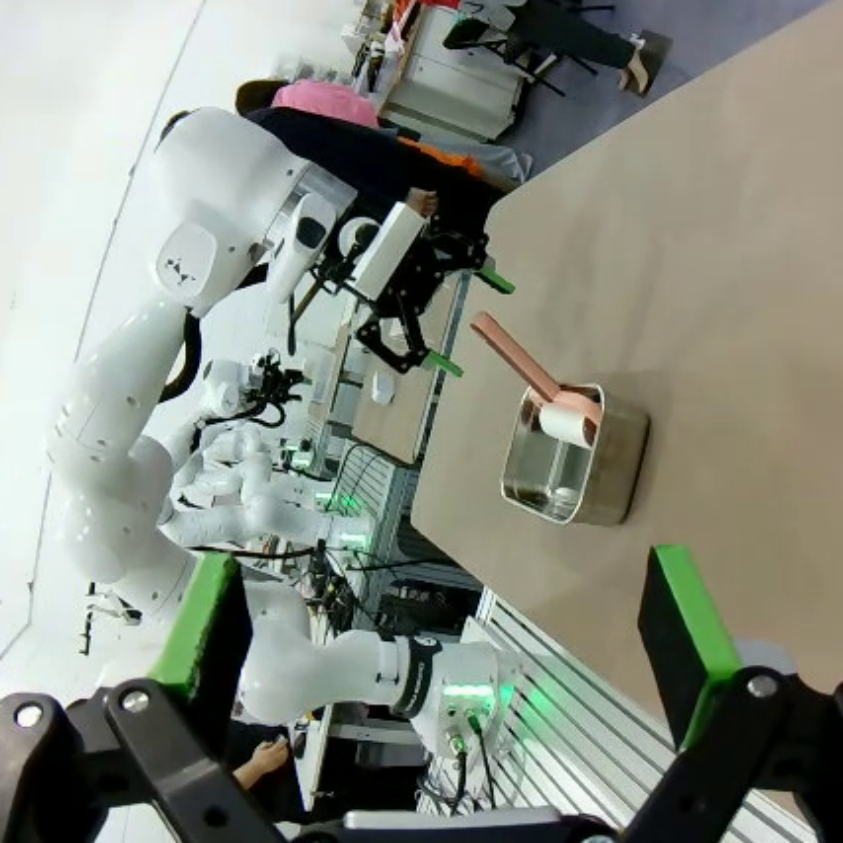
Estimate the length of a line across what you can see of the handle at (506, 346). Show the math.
Real size ≈ 10.5 cm
Opposite edges: (475, 315), (555, 395)
Apparent size = √((555 - 475)² + (395 - 315)²) = 113 px
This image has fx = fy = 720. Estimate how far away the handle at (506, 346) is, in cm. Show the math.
Distance from the camera = focal length × real size / apparent size = 720 × 10.5 / 113 = 66.9 cm
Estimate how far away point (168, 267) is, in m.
0.587
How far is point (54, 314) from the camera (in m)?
3.605
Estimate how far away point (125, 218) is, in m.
3.704
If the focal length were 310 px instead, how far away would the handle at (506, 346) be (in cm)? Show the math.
Distance from the camera = focal length × real size / apparent size = 310 × 10.5 / 113 = 28.8 cm
